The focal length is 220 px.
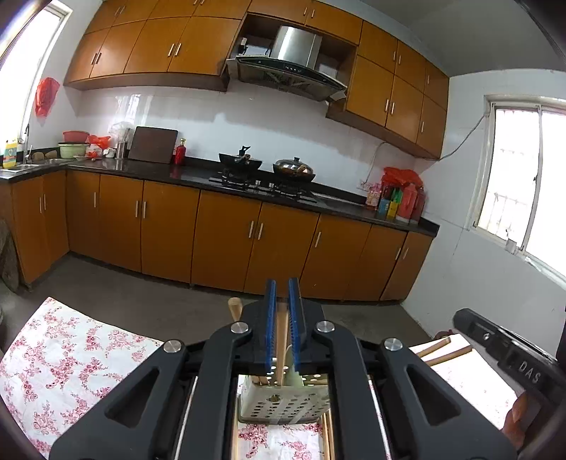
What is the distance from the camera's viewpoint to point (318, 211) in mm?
1356

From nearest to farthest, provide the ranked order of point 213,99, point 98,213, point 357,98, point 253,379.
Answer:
1. point 253,379
2. point 98,213
3. point 357,98
4. point 213,99

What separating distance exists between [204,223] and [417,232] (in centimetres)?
160.9

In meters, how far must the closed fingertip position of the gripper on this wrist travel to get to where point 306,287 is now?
1.468

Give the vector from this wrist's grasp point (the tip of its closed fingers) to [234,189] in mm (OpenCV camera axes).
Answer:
(-277, -267, 1096)

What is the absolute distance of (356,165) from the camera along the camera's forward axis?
186.8cm

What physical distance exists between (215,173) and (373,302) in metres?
1.749

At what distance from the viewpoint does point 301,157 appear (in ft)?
5.813

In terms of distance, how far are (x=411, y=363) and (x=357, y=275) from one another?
164.0 centimetres

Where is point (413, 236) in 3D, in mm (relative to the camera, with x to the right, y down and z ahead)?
(1075, 56, 1557)

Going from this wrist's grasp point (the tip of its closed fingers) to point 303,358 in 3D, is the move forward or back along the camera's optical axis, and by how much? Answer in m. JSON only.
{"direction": "back", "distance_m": 0.063}

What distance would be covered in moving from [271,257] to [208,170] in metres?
0.860

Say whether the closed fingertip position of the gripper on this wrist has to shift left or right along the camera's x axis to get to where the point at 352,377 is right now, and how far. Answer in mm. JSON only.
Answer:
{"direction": "right", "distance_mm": 21}

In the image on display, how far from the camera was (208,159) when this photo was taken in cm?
164.1

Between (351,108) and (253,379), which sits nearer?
(253,379)

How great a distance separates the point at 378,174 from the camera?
6.325ft

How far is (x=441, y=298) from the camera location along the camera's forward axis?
1405 millimetres

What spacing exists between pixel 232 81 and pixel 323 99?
76.3 centimetres

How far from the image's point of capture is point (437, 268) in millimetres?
1517

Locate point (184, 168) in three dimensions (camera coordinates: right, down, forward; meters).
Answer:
(-0.737, -0.465, 1.491)

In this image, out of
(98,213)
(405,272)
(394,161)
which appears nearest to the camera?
(98,213)

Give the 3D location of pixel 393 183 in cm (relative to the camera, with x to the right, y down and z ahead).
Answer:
(103.3, -43.5, 180.4)

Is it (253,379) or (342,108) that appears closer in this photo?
(253,379)

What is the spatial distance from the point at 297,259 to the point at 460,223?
138.3 cm

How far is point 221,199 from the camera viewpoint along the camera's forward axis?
1.228 metres

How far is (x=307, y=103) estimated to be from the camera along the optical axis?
1.626 m

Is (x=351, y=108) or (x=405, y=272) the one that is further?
(x=405, y=272)
